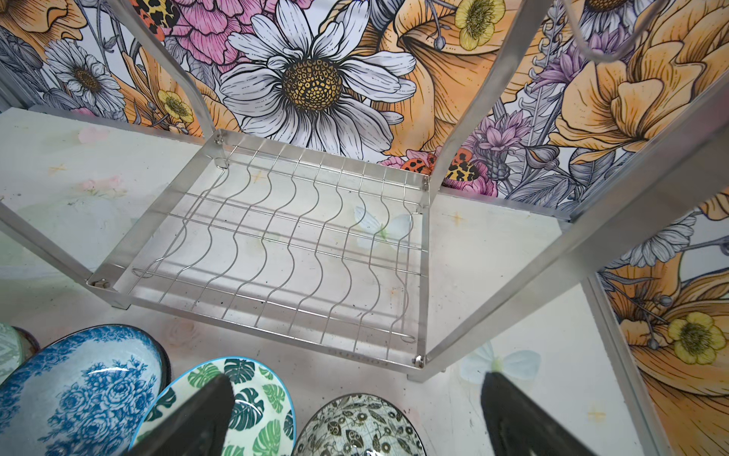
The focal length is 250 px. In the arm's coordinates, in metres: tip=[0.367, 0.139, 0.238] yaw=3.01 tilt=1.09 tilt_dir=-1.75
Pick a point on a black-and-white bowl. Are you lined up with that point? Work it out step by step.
Black-and-white bowl: pixel (355, 426)
Where the gripper would land if lowered vertically: (337, 417)
Gap right in the image ≈ 0.018 m
Gap up in the image ≈ -0.006 m
Image right, in the arm's axes = (cos(yaw), sin(yaw)) = (cos(3.01), sin(3.01)) = (-0.991, 0.131)
Image up, in the arm's axes = (-sin(yaw), cos(yaw)) = (-0.131, -0.991)
Move = gap right × image right + gap up × image up = 0.018 × (-0.991, 0.131) + (-0.006) × (-0.131, -0.991) = (-0.017, 0.008) m
Goal = tip + move = (0.367, 0.139) + (-0.017, 0.008) = (0.350, 0.147) m
Distance to move = √((-0.017)² + 0.008²) = 0.019 m
Lined up (within 0.02 m)? 0.019 < 0.02, so yes
